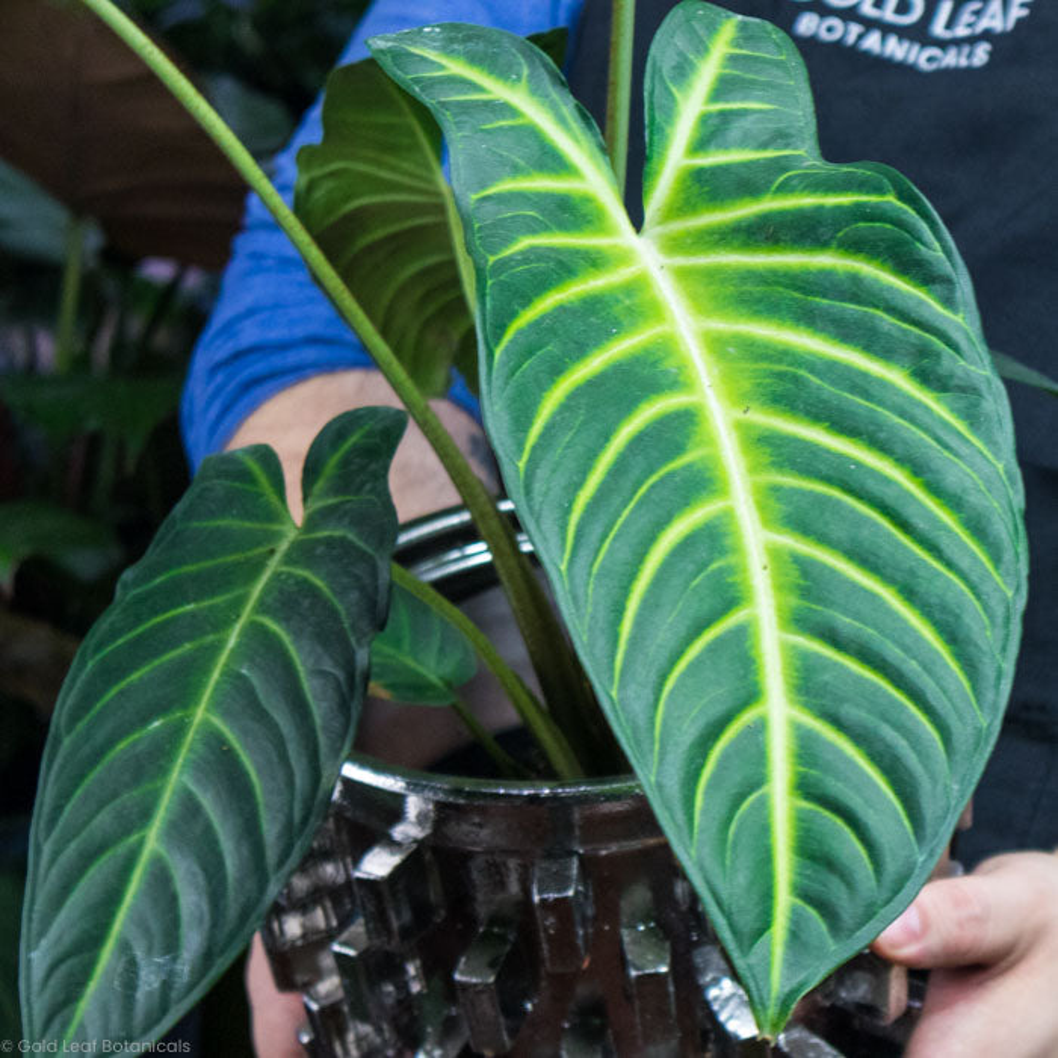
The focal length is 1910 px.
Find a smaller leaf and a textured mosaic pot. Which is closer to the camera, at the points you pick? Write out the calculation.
Smaller leaf: at (392, 222), depth ≈ 70.4 cm
Textured mosaic pot: at (523, 918), depth ≈ 60.0 cm
Comparison: 60.0 < 70.4
Closer to the camera: textured mosaic pot
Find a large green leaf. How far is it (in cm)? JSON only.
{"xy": [744, 469], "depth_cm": 45.9}
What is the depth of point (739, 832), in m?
0.426
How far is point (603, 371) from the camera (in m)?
0.473
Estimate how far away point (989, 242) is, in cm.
94.3
